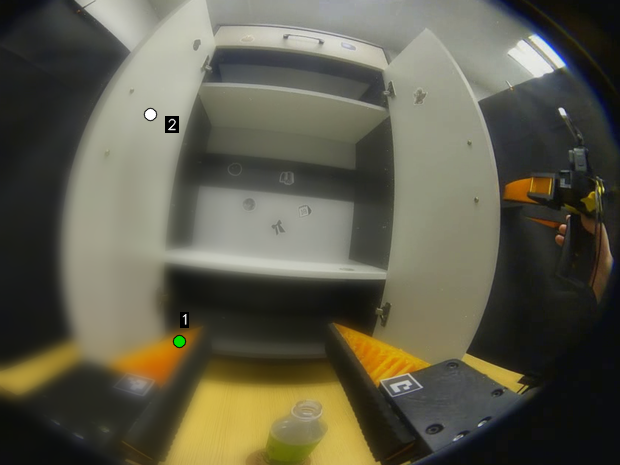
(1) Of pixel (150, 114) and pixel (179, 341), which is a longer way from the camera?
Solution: Pixel (150, 114) is the farther one.
